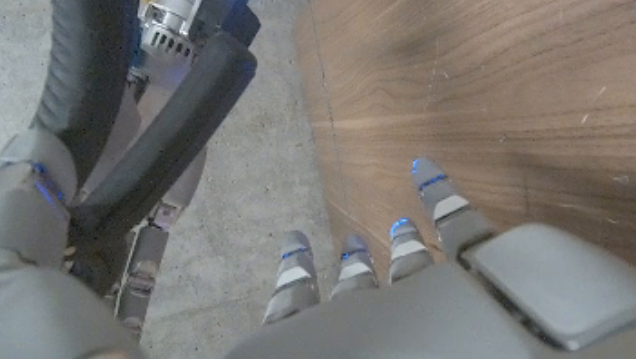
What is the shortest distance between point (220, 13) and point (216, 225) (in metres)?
0.730

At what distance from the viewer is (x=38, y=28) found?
34.15 inches

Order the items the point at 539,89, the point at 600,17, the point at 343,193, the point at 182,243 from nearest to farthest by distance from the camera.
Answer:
the point at 600,17 → the point at 539,89 → the point at 343,193 → the point at 182,243

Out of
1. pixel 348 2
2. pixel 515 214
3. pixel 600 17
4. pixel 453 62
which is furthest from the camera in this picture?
pixel 348 2

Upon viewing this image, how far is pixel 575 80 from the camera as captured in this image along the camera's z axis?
0.222 metres

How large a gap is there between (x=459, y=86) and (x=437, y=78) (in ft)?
0.113

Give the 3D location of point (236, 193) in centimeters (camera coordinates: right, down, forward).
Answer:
(-18.8, 3.0, 95.4)

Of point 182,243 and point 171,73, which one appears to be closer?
point 171,73

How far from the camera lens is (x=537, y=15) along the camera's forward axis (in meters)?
0.240

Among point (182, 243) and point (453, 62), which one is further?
point (182, 243)

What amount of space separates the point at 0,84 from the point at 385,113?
0.817 metres

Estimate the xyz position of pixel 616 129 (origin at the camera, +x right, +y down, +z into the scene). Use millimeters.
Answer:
(154, -23, 203)

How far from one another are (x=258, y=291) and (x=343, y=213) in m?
0.297

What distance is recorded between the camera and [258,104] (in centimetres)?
94.6

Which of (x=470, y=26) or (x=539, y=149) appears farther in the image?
(x=470, y=26)

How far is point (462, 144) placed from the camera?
349mm

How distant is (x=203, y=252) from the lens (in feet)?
3.118

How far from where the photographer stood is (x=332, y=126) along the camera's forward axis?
2.577 feet

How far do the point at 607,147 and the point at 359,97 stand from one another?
404 millimetres

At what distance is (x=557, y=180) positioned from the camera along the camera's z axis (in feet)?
0.822

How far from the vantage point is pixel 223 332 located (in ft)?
3.194

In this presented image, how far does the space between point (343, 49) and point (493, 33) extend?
0.366 m

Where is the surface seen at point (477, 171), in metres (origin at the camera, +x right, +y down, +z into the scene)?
(0.134, -0.006, 0.336)
